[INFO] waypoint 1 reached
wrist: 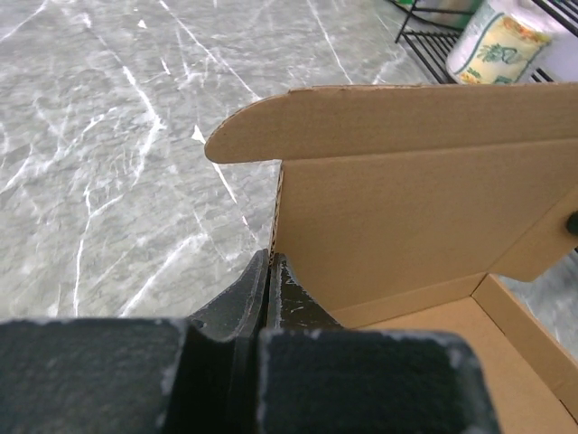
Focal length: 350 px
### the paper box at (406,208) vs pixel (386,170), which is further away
paper box at (406,208)

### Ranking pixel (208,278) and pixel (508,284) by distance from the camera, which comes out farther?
pixel (508,284)

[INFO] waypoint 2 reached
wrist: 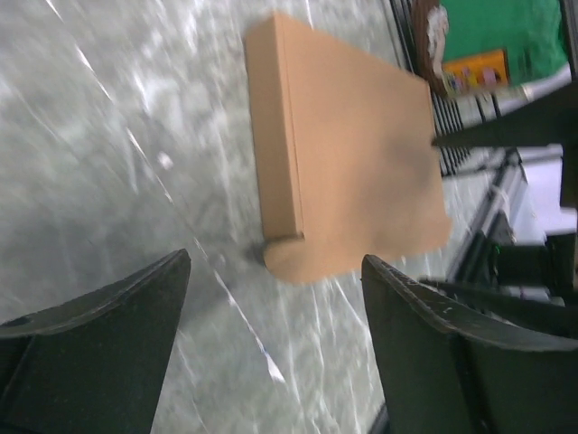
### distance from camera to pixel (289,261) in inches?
7.7

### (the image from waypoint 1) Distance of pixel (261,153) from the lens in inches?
4.6

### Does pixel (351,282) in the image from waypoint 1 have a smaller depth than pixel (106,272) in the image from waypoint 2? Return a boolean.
false

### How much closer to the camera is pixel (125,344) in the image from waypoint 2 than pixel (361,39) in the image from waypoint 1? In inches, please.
16.3

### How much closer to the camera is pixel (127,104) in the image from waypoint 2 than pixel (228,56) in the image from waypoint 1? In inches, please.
9.8

